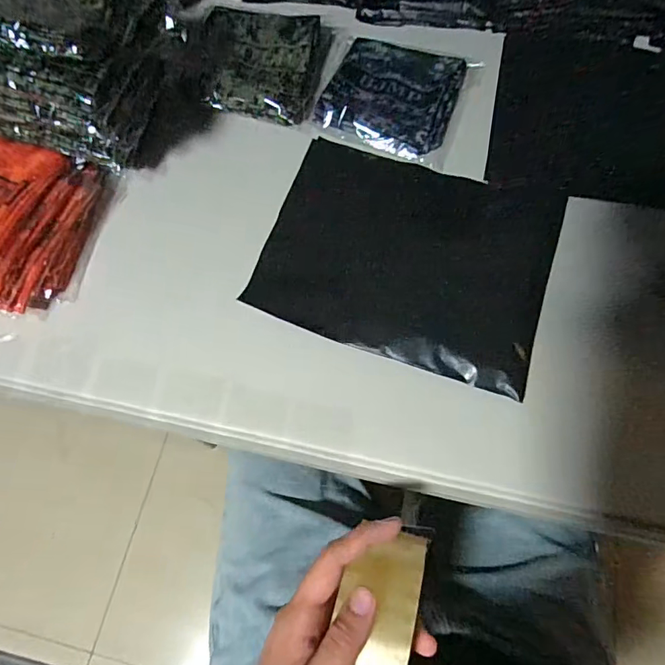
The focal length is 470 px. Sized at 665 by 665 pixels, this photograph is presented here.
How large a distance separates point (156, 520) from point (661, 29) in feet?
3.77

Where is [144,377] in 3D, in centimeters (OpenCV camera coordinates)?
(-15.0, 3.6, 37.4)

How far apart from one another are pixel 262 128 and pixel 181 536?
88.9 centimetres

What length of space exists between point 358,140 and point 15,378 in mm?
364

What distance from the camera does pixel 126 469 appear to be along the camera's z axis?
1.06 metres

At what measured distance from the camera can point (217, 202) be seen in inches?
16.96

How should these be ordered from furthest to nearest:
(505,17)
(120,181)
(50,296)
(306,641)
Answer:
(505,17)
(120,181)
(50,296)
(306,641)

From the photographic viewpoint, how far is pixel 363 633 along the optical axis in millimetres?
260

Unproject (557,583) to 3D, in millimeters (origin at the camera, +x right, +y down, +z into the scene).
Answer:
(216, 241, 448)

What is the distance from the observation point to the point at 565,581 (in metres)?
0.45

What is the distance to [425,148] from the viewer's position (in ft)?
1.46

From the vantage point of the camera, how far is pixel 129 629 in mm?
953

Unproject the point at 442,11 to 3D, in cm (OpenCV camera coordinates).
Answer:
(11.3, -33.3, 49.2)

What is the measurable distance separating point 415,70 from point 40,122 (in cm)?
34.6

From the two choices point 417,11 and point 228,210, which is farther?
point 417,11

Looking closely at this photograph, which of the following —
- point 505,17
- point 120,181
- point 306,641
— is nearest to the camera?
point 306,641

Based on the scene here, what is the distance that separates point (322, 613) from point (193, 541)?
847 millimetres

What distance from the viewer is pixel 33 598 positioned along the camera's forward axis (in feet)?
3.22

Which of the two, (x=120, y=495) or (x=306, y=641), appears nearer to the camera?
(x=306, y=641)

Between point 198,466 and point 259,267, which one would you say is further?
point 198,466

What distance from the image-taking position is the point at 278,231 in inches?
16.56

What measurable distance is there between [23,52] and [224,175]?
16.9 centimetres

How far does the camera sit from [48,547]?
1021mm
